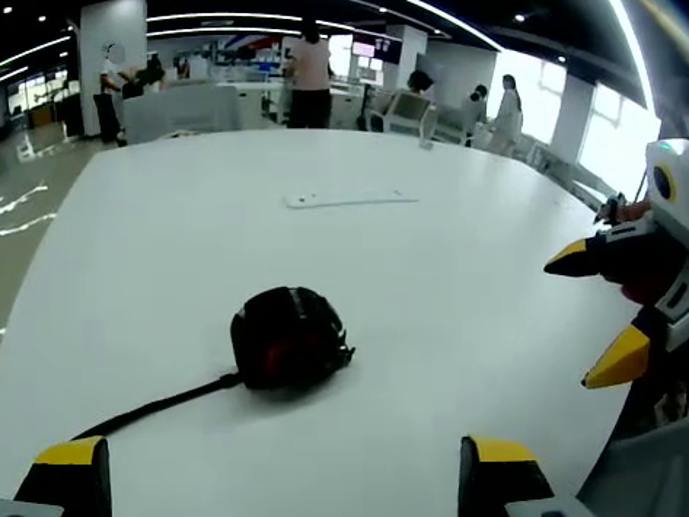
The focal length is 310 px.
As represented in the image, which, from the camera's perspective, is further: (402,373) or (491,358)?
(491,358)

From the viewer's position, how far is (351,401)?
0.247m

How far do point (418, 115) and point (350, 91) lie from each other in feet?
3.454

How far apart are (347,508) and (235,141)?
89.4 cm

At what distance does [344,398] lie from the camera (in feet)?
0.815

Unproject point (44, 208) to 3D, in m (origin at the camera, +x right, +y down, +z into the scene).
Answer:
(-2.709, -0.579, 1.816)

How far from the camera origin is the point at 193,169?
2.006 feet

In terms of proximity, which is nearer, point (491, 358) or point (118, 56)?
point (491, 358)

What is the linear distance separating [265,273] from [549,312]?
44.7 cm

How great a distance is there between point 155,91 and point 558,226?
12.226 feet

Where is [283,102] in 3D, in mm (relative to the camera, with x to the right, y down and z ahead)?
(-602, -1723, 3034)

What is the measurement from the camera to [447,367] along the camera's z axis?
11.73 inches

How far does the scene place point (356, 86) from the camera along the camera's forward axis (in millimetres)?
3514

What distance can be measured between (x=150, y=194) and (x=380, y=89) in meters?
3.554

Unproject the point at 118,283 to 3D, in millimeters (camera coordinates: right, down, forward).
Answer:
(-270, 24, 300)

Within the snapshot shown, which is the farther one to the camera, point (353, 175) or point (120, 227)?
point (353, 175)

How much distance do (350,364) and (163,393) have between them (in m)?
0.173

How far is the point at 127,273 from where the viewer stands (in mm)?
316

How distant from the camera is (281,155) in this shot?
75.7cm

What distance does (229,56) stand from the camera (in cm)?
470.5

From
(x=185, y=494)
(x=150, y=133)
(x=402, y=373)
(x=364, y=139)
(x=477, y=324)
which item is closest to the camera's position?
(x=185, y=494)

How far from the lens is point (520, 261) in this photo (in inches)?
21.16

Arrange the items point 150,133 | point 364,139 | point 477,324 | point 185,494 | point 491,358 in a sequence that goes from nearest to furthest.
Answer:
point 185,494 → point 491,358 → point 477,324 → point 150,133 → point 364,139
